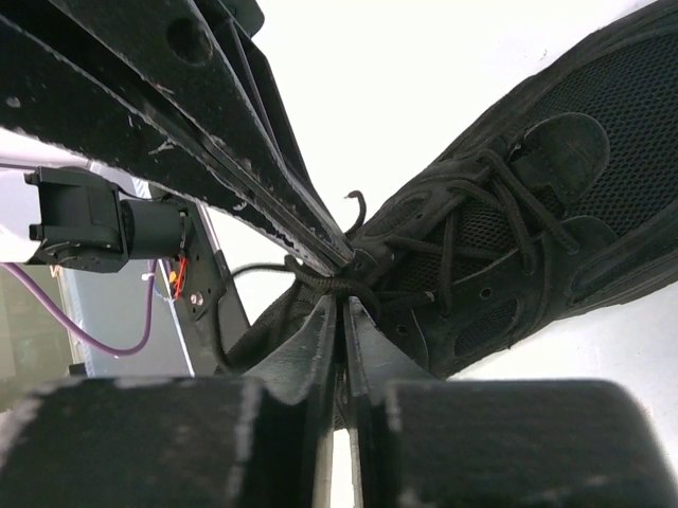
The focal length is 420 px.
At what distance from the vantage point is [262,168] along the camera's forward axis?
0.347 feet

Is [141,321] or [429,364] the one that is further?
[141,321]

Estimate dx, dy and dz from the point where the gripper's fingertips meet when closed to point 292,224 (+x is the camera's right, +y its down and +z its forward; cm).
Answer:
(-1.4, -2.6, -2.9)

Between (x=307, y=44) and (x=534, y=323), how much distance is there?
0.901 feet

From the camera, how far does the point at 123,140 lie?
89mm

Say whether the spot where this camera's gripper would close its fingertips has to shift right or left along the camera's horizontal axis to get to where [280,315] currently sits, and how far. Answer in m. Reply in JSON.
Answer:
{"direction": "left", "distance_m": 0.031}

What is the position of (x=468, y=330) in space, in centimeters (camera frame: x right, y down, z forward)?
(4.4, 2.6, 14.4)

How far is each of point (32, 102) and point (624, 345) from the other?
0.226m

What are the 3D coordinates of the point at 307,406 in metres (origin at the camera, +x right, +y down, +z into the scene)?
(-0.005, 0.021, 0.059)

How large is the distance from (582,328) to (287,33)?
0.306 metres

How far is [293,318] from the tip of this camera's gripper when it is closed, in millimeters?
59

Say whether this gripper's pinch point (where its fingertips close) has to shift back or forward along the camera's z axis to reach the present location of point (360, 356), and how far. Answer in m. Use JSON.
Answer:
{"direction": "back", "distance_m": 0.059}

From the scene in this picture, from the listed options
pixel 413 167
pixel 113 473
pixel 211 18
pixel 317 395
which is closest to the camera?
pixel 113 473

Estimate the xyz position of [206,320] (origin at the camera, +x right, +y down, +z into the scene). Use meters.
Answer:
(-0.145, 0.067, 0.434)

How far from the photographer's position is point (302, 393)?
0.064m

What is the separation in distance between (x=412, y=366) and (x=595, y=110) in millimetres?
106

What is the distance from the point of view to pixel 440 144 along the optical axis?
0.246 m

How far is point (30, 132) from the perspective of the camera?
0.261 feet

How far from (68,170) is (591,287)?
0.404m

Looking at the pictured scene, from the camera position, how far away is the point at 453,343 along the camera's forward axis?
0.484 ft

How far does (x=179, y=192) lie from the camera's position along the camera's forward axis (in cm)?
10.3

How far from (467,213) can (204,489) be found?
0.451ft

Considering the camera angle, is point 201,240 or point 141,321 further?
point 141,321

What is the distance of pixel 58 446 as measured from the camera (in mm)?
31

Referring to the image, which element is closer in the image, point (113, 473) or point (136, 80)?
point (113, 473)

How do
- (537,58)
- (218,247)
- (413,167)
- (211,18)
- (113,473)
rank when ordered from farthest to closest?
1. (218,247)
2. (413,167)
3. (537,58)
4. (211,18)
5. (113,473)

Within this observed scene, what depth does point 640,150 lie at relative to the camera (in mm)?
124
